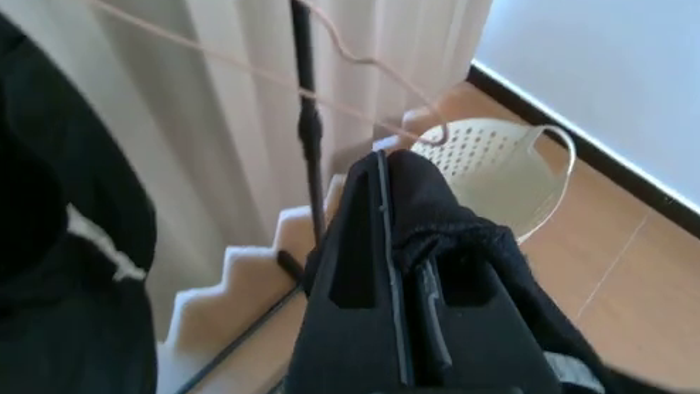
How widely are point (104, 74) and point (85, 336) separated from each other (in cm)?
40.6

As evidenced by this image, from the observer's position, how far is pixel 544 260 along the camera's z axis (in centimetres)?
144.9

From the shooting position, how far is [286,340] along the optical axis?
1310 mm

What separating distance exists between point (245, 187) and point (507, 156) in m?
0.764

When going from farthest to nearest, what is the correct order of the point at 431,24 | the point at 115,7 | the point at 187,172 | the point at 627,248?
the point at 627,248 → the point at 431,24 → the point at 187,172 → the point at 115,7

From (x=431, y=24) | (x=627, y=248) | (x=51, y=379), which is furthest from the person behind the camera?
(x=627, y=248)

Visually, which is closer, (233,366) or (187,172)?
(187,172)

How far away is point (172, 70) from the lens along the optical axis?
0.769 meters

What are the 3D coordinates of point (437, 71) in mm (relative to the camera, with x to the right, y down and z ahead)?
(288, -417, 1525)

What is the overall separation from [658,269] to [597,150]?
1.404 ft

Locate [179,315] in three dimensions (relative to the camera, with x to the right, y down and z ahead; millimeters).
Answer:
(-491, 340, 1340)

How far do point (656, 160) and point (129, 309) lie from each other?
5.063 feet

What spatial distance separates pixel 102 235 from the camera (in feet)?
1.551

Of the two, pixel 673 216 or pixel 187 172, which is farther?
pixel 673 216

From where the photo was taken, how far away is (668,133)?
135.8 centimetres

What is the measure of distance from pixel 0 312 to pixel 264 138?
804 mm

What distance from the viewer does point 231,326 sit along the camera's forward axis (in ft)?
4.359

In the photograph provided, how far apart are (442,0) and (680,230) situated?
1092 millimetres

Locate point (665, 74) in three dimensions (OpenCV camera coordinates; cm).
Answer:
(87.3, -34.0, 125.4)

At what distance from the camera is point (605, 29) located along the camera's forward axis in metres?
1.283

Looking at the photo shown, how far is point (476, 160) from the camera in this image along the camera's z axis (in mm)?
1430

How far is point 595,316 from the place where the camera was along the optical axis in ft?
4.442

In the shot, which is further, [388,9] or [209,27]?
[388,9]
